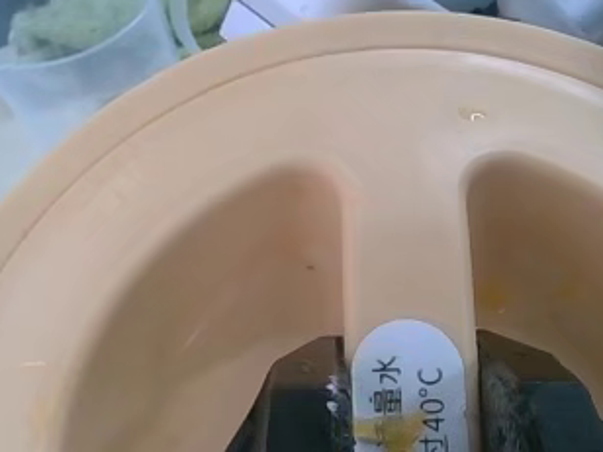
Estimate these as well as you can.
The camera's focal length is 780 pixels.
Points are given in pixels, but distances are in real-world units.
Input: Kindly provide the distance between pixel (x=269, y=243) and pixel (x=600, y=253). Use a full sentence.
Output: As the crow flies, pixel (x=269, y=243) to pixel (x=600, y=253) is 49 mm.
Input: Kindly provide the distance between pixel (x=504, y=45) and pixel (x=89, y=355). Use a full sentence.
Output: As the crow flies, pixel (x=504, y=45) to pixel (x=89, y=355) is 77 mm.
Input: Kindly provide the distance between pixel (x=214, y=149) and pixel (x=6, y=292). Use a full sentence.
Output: As the crow flies, pixel (x=214, y=149) to pixel (x=6, y=292) is 35 mm.
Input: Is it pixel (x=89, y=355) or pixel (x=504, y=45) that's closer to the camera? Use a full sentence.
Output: When pixel (x=89, y=355) and pixel (x=504, y=45) are compared by distance to the camera, the closer is pixel (x=89, y=355).
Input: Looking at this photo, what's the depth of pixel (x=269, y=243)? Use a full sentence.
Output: Along the camera's viewing axis, pixel (x=269, y=243) is 117 mm out.
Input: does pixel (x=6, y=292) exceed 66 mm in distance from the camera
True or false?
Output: True.
